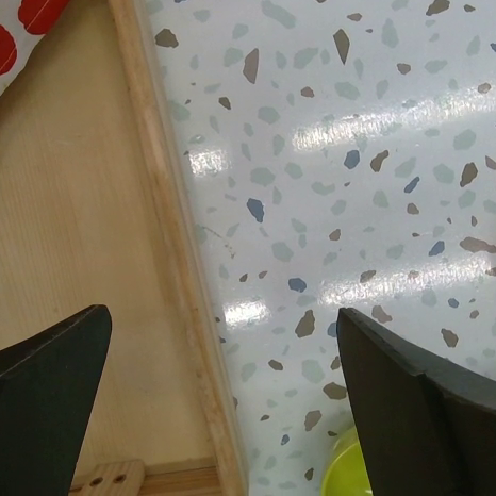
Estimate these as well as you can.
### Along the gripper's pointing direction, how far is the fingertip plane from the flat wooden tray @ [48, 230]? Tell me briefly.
Approximately 17.0 centimetres.

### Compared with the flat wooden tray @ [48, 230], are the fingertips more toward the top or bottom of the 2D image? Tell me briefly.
The fingertips are closer to the bottom edge than the flat wooden tray @ [48, 230].

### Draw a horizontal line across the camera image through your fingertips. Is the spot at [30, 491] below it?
Yes.

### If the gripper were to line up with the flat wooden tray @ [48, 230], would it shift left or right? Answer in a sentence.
I'm going with left.

